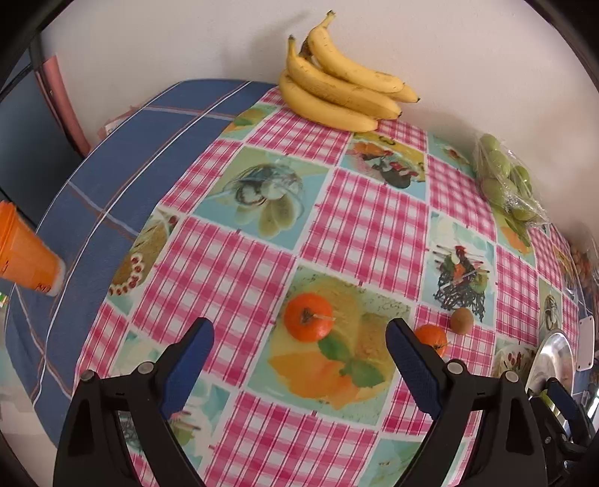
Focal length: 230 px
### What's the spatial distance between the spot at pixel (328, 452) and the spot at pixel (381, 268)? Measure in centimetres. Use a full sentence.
distance from the spot at pixel (328, 452) to the spot at pixel (381, 268) is roughly 17.5 centimetres

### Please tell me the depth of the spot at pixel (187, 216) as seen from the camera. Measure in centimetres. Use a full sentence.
Along the camera's viewing axis, the spot at pixel (187, 216) is 22.1 centimetres out.

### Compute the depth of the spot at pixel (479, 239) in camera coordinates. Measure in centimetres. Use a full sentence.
The spot at pixel (479, 239) lies at roughly 23.3 centimetres from the camera.

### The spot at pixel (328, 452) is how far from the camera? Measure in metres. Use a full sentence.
The camera sees the spot at pixel (328, 452) at a depth of 0.138 metres.

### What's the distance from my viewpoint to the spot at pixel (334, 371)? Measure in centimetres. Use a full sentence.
Along the camera's viewing axis, the spot at pixel (334, 371) is 17.0 centimetres out.

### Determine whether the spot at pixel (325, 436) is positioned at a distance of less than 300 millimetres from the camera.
yes

